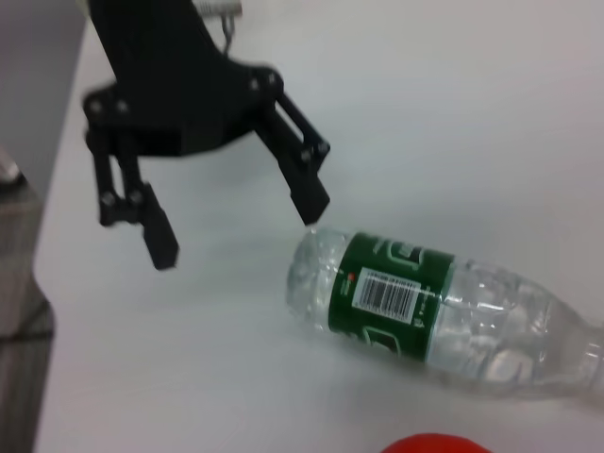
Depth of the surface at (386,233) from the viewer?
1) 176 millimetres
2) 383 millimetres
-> 2
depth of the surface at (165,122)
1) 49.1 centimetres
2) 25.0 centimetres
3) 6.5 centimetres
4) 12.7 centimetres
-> 2
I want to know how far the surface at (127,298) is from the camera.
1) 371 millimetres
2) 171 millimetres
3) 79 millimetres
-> 1
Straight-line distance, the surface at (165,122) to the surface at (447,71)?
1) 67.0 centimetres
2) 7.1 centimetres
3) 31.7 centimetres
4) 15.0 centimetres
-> 3
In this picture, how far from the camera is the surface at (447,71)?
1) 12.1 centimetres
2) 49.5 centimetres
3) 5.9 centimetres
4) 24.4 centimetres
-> 2
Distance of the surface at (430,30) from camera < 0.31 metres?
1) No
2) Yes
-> 1
